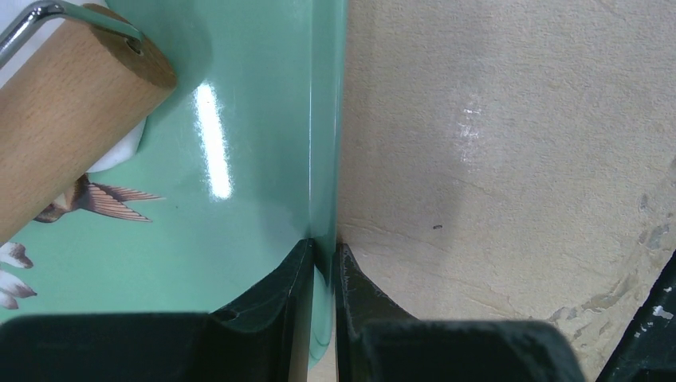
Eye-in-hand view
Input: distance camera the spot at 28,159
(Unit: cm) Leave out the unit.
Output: 9.6
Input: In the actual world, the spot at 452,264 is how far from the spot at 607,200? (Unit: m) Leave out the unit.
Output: 0.067
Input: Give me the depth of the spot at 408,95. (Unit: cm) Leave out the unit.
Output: 12.1
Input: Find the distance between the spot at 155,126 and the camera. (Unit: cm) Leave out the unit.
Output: 12.7
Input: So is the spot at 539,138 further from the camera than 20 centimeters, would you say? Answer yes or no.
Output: no
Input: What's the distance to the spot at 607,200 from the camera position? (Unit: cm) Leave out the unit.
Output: 13.8
